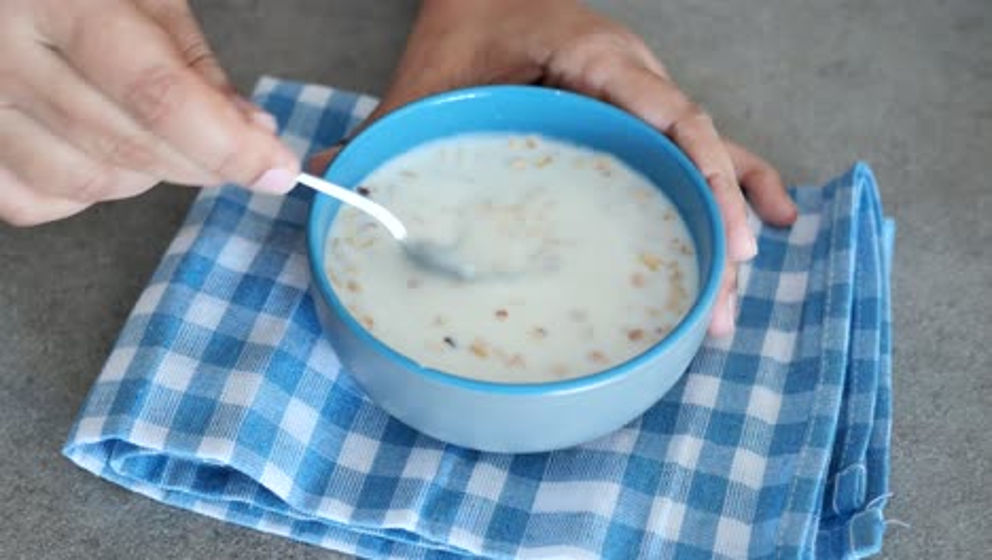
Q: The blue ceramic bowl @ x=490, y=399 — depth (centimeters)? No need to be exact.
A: 66 cm
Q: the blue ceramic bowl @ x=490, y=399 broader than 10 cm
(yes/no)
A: yes
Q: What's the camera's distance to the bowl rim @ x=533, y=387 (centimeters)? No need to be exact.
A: 66 cm
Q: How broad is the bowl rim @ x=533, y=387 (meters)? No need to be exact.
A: 0.14 m
